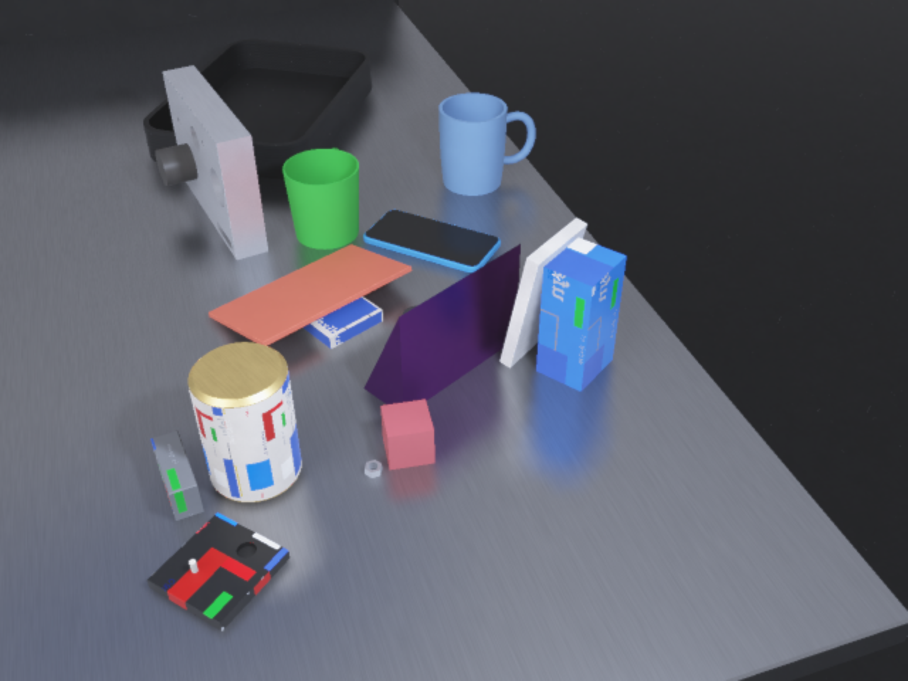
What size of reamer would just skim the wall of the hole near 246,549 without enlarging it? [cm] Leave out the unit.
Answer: 1.5
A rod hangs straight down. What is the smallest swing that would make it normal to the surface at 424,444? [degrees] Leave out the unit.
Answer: 90
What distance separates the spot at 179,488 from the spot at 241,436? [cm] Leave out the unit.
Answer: 7.0
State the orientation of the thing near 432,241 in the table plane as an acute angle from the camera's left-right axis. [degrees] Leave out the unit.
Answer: 27
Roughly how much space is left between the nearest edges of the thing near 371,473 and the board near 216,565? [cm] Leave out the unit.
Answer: 9.8
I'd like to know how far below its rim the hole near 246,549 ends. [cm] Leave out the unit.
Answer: 0.5
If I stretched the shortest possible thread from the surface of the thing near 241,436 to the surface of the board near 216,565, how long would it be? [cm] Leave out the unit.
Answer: 1.9
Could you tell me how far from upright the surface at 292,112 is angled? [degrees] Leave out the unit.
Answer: 90
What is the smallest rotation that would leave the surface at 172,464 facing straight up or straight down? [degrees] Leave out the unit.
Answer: 0
